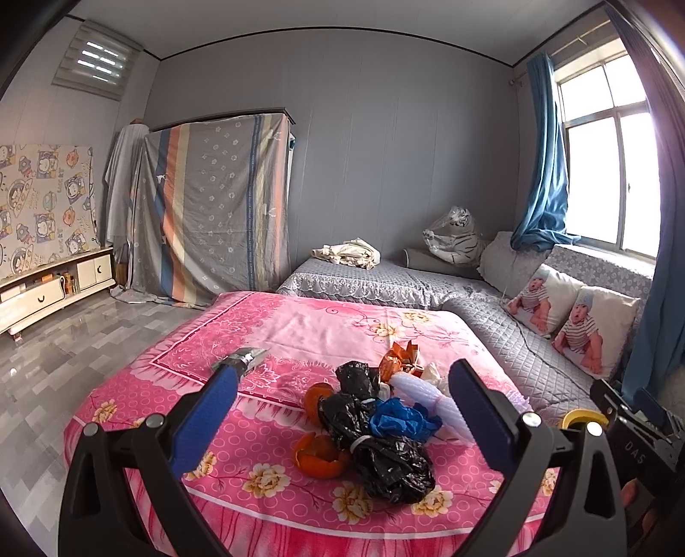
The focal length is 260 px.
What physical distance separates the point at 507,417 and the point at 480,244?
245.9 centimetres

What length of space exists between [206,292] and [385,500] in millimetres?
2244

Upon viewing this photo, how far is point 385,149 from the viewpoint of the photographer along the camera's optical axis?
86.52 inches

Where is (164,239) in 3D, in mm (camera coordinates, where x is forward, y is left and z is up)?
(1981, 1647, 472)

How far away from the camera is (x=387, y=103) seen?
2.059 metres

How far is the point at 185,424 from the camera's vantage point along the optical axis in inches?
2.52

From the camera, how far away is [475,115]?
201.2 centimetres

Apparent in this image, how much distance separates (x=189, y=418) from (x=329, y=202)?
8.058ft

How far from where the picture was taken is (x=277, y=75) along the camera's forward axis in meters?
1.976

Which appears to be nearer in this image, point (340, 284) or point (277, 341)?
point (277, 341)

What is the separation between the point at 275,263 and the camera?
2.045 metres

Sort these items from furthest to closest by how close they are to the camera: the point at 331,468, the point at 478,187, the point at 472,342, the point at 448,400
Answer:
the point at 478,187 → the point at 472,342 → the point at 448,400 → the point at 331,468

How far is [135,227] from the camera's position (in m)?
1.967

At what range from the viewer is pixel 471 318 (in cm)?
114.5

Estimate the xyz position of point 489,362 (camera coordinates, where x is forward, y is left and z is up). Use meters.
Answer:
(0.502, -0.322, -0.156)

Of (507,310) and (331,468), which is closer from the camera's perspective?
(331,468)

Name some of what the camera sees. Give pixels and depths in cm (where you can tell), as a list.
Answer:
- low cabinet (52, 287)
- pink flowered bedspread (300, 326): 62.0 cm
- white foam net (428, 399)
- orange wrapper (400, 358): 41.0 cm
- silver wrapper (246, 358): 38.9 cm

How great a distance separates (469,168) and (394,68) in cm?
130.4
